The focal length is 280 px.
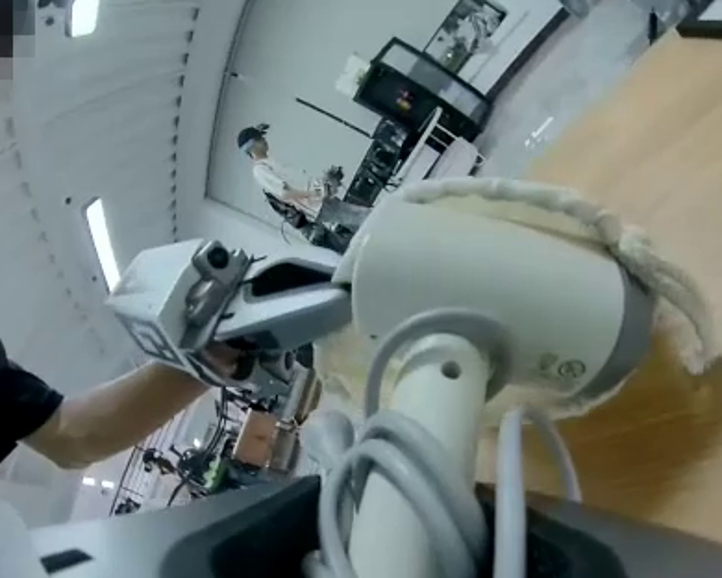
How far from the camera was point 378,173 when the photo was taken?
3.014m

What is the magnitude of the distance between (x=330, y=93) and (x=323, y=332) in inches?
120.95

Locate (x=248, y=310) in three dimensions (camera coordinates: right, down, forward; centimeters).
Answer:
(-7.6, 1.3, 18.5)

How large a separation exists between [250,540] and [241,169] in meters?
3.828

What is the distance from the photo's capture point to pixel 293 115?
108.53 inches

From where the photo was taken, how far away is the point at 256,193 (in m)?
3.468

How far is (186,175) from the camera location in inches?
125.31

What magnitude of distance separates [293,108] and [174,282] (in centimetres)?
316.8

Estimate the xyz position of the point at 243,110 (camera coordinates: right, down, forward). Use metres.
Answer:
(-1.273, -1.944, 2.782)

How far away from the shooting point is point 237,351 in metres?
0.202

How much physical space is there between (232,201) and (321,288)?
399.6 centimetres

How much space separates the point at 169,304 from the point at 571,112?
1.568 meters

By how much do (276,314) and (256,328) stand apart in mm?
18

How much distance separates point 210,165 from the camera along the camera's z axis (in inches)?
129.53

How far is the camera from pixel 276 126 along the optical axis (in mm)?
2863

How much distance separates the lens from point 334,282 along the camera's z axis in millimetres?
172

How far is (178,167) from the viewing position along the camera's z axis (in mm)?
3087

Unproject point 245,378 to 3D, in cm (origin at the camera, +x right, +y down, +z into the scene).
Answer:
(-9.4, 6.8, 20.8)
